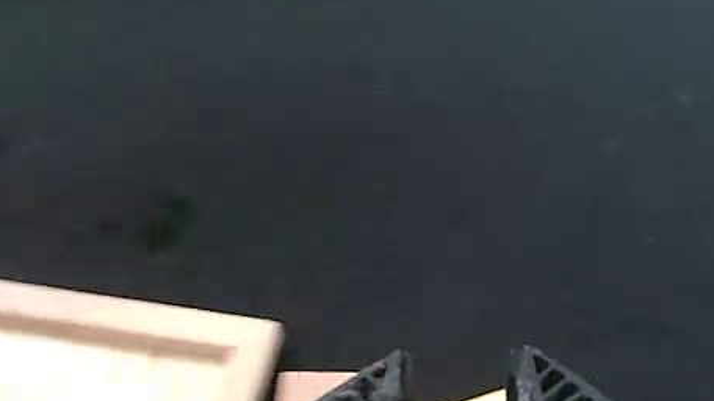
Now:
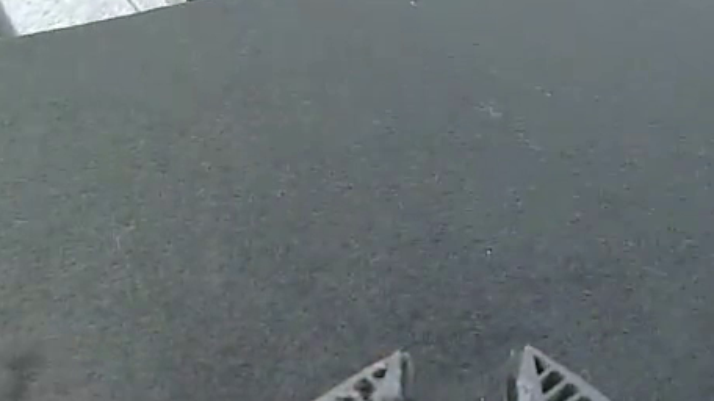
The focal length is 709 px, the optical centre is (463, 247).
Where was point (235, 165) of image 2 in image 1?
[416, 77]
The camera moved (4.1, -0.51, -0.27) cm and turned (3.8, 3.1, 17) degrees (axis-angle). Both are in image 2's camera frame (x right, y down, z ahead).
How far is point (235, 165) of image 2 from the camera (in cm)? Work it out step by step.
In image 1: (416, 77)
Lens distortion: small
With the camera's turn undone = (416, 77) rotated by (-3.8, -3.1, -17) degrees = (338, 151)
Disparity in x = 338 - 235 = 103 px
Pixels from centre = 338 - 463 = -125 px
Depth = (focal length × move right - pixels from centre × move ahead) / disparity = (709 × 4.1 - (-125) × (-0.27)) / 103 = (2906.9 - 33.75) / 103 = 2873.15 / 103 = 27.9 cm
